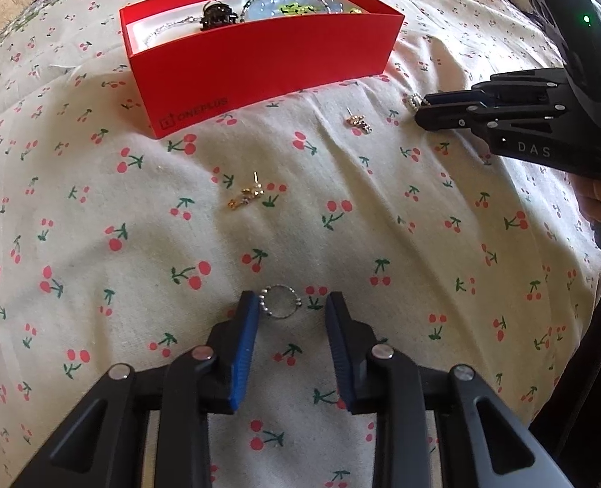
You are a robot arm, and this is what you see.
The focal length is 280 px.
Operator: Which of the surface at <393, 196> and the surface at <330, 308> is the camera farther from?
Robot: The surface at <393, 196>
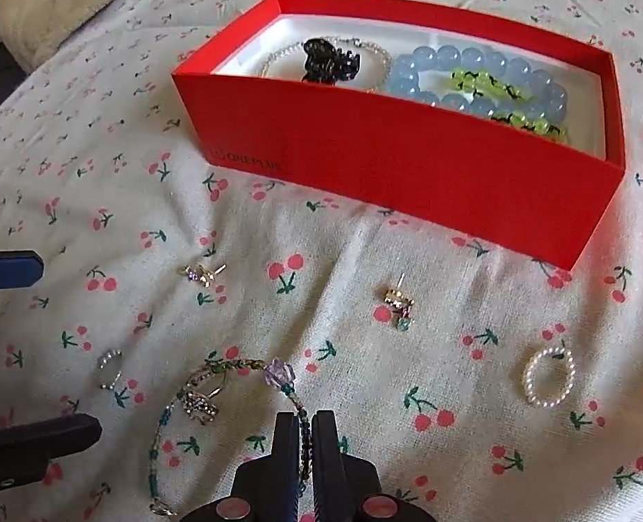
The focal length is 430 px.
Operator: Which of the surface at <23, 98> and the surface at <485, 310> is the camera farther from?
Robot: The surface at <23, 98>
